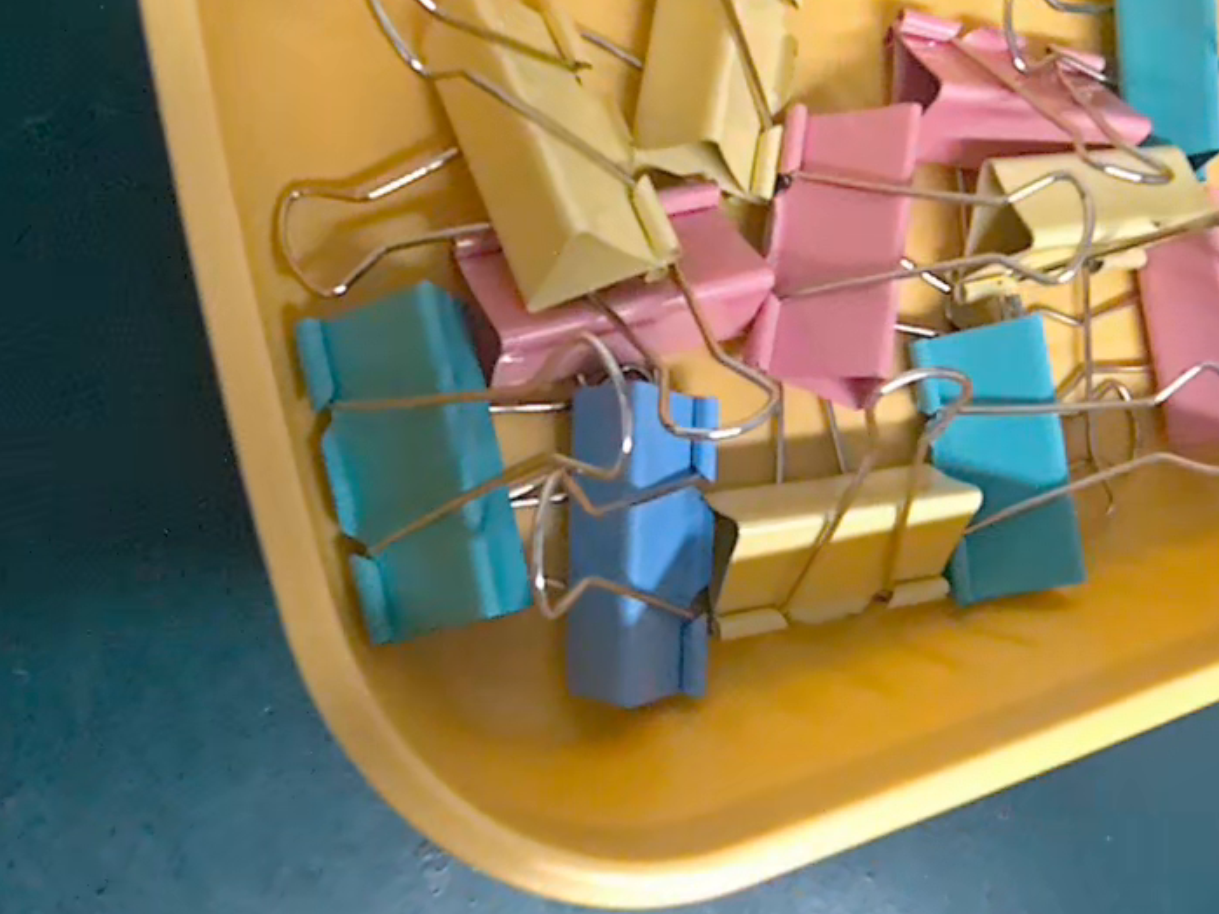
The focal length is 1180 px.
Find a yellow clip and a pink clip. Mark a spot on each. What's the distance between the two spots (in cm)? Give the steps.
Yellow clip: pixel (820, 548), depth ≈ 21.1 cm
Pink clip: pixel (820, 344), depth ≈ 21.7 cm
Gap in the image plane ≈ 3.5 cm
Depth gap = 21.7 − 21.1 = 0.6 cm
Total distance = √(gap in the image plane² + depth gap²) = √(3.5² + 0.6²) = 3.6 cm
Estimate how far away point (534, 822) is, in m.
0.153
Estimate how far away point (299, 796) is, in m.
0.197
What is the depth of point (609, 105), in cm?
20.1
